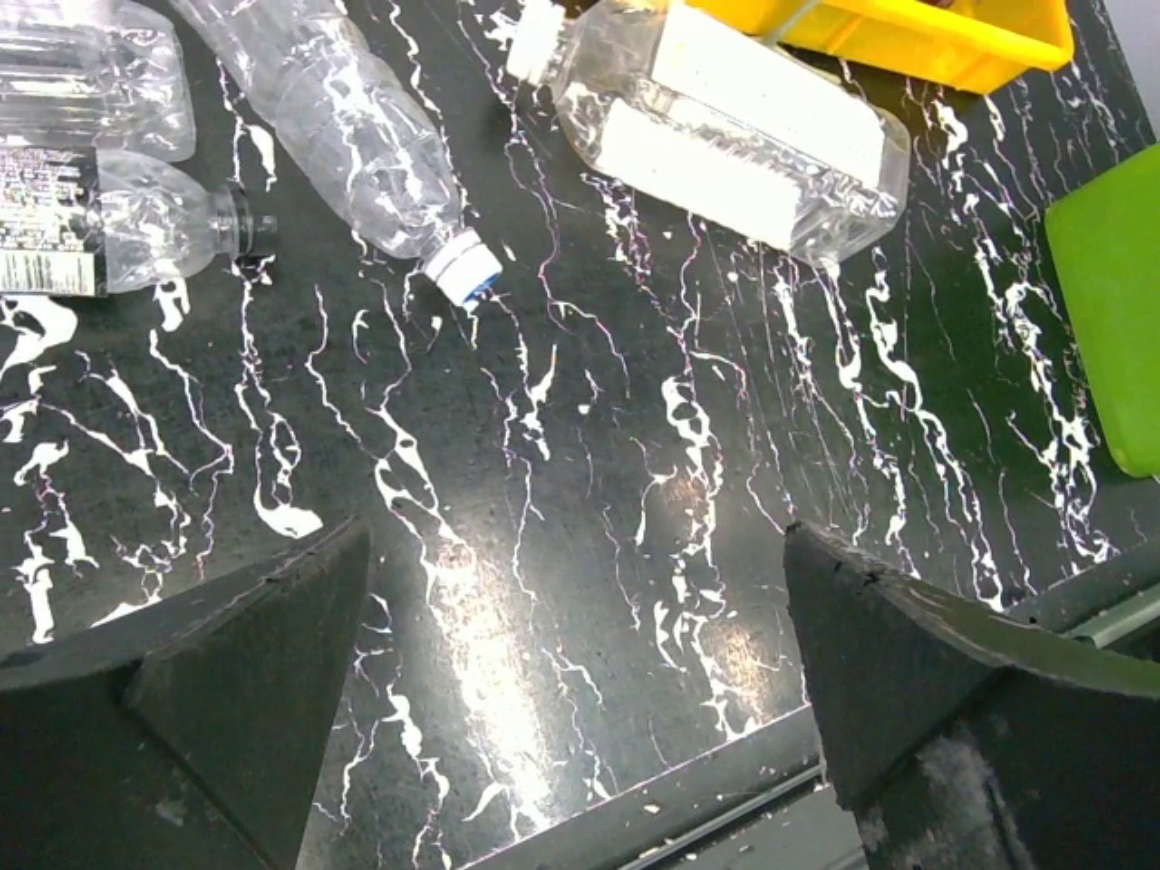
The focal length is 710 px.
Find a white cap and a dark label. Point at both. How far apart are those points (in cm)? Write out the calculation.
White cap: pixel (537, 35), depth ≈ 35.6 cm
Dark label: pixel (49, 189), depth ≈ 26.2 cm
Gap in the image plane ≈ 20.9 cm
Depth gap = 35.6 - 26.2 = 9.4 cm
Straight-line distance = √(gap in the image plane² + depth gap²) = √(20.9² + 9.4²) = 22.9 cm
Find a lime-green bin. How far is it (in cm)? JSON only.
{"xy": [1106, 225], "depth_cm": 51.8}
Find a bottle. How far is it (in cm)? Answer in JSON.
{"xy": [678, 107], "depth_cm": 35.3}
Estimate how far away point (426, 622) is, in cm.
33.7
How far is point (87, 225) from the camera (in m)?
0.27
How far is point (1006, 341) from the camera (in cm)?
51.9
